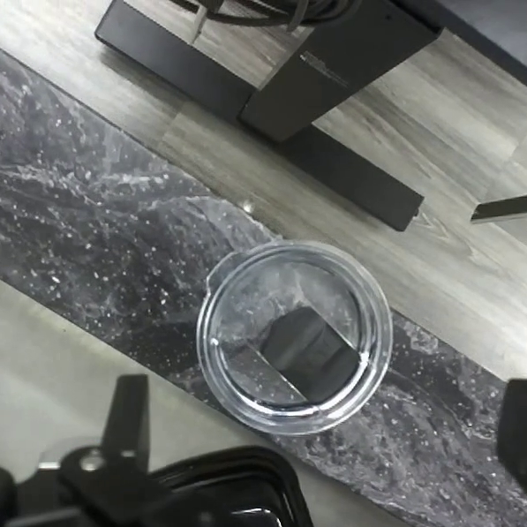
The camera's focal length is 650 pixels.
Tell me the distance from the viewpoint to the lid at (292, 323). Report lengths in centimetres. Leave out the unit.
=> 29.4
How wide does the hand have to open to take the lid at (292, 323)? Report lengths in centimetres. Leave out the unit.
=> 8.8
